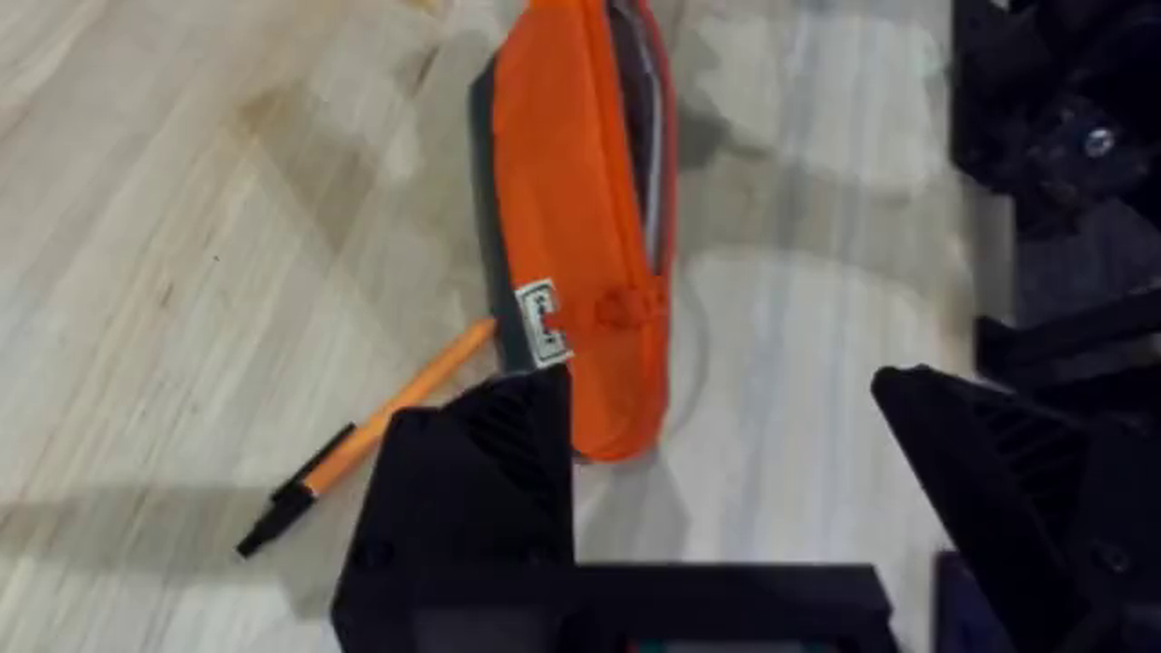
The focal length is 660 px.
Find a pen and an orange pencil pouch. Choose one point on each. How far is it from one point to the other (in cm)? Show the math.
Pen: pixel (352, 443), depth ≈ 28.1 cm
Orange pencil pouch: pixel (574, 129), depth ≈ 26.9 cm
Gap across the image ≈ 16.0 cm
Depth gap = 28.1 − 26.9 = 1.2 cm
Distance = √(gap across the image² + depth gap²) = √(16.0² + 1.2²) = 16.0 cm
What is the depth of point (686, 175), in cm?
40.6
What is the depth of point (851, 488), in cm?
38.8
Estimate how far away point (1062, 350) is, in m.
0.42
